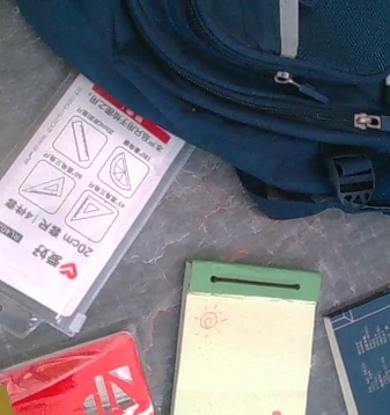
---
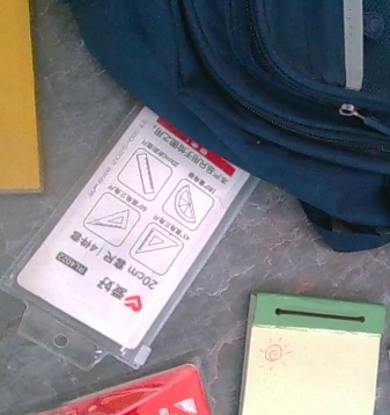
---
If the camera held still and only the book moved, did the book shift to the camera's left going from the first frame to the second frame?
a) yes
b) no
b
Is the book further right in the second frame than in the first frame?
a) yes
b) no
a
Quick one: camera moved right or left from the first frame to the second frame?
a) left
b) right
a
